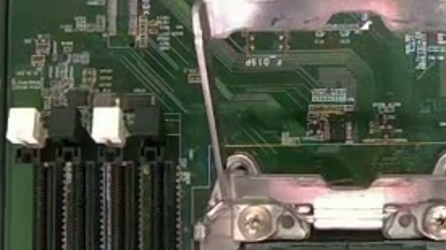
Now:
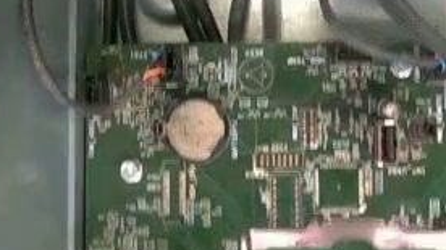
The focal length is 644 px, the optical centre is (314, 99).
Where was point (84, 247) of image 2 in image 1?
[5, 78]
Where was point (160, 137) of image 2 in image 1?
out of view
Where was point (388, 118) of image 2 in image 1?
out of view
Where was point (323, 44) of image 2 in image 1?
out of view
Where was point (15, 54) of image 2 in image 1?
out of view
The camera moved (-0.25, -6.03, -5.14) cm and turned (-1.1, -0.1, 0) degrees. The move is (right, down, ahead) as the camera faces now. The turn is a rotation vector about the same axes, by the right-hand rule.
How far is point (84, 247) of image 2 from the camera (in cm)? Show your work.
In image 1: (5, 78)
Lens distortion: small
Without the rotation = (5, 78) rotated by (1.1, 0.1, 0) degrees = (6, 66)
Disparity in y = 66 - 247 = -181 px
Pixels from centre = 66 - 99 = -33 px
Depth = (focal length * move down - pixels from centre * move ahead) / disparity = (644 * (-6.03) - (-33) * (-5.14)) / (-181) = (-3883.32 - 169.62) / (-181) = -4052.94 / (-181) = 22.4 cm
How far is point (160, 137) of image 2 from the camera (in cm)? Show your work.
In image 1: out of view, so can't triangulate
Estimated depth ~ 22.3 cm
